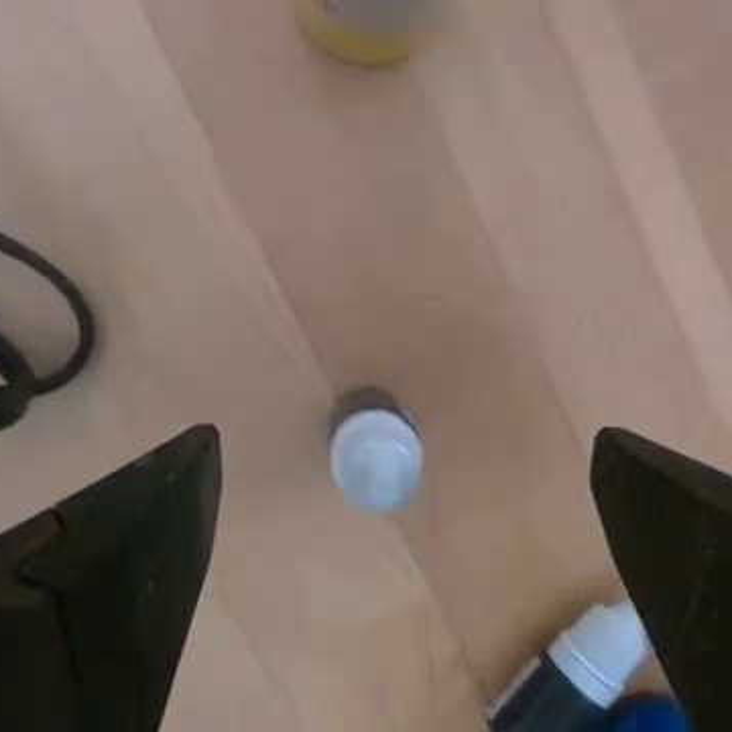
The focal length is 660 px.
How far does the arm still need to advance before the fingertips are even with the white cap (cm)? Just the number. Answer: 1.5
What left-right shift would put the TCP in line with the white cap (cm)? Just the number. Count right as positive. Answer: -0.4
